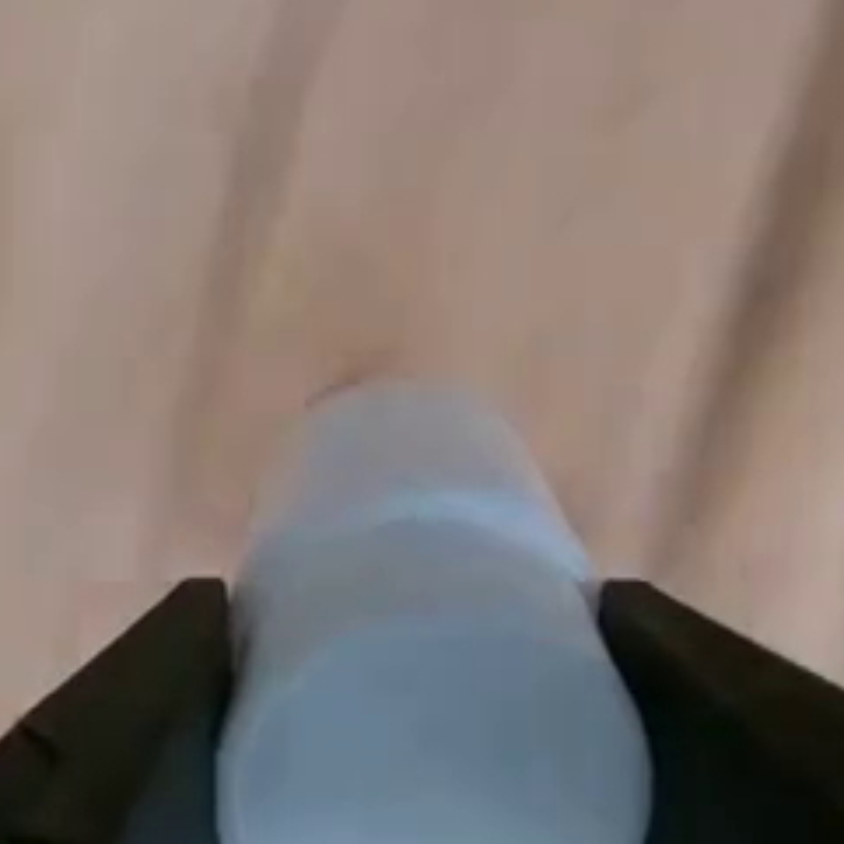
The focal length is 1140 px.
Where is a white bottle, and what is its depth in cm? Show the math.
Pixel: (432, 747)
Edge pixels: (239, 667), (633, 705)
Apparent span = sqrt((633 - 239)^2 + (705 - 667)^2) = 396 px
Real span ≈ 3.0 cm
Depth = focal length * real span / apparent span = 1140 * 3.0 / 396 = 8.6 cm
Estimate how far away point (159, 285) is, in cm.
21.2
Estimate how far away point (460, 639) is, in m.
0.083
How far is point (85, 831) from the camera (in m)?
0.062
